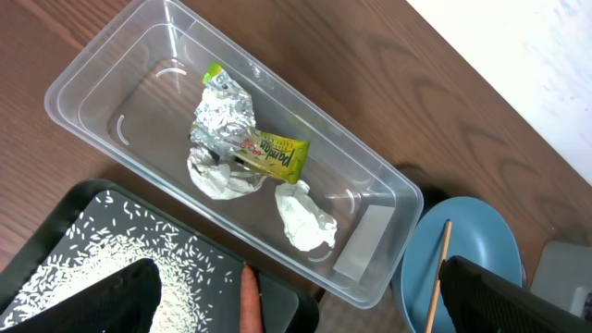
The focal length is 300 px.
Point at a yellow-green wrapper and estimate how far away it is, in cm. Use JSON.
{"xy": [274, 153], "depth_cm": 32.2}
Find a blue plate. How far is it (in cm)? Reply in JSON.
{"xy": [482, 237], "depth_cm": 43.1}
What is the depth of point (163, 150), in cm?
32.1
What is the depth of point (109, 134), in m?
0.305
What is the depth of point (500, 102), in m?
0.504
